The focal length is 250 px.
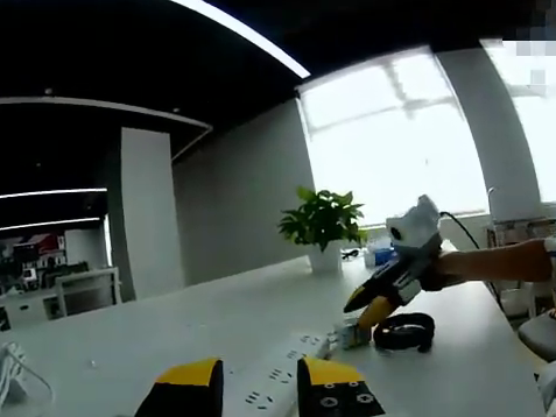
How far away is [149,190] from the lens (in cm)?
272.5

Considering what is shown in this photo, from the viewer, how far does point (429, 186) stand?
2.004 metres

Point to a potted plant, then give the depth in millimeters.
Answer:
[322, 223], 958 millimeters

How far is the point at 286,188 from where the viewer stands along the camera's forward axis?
110.33 inches

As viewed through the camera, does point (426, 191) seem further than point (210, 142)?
No

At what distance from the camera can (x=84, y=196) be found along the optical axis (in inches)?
154.98

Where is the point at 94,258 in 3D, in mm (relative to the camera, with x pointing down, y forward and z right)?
(914, 4126, -3894)

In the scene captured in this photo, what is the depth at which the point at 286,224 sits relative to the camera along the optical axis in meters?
1.120

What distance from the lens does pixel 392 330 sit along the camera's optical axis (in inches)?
10.88

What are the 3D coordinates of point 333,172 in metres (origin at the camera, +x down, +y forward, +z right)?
(-0.387, 2.568, 0.594)

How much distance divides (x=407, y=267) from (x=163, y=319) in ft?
1.874

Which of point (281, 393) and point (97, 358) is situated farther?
point (97, 358)

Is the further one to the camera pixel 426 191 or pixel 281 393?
pixel 426 191

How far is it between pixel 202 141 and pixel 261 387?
374.1 cm

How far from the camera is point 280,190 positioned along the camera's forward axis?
284.4 cm

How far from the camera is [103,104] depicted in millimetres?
1981

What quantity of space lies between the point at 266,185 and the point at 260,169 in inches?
8.74

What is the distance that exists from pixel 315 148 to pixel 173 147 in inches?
85.00
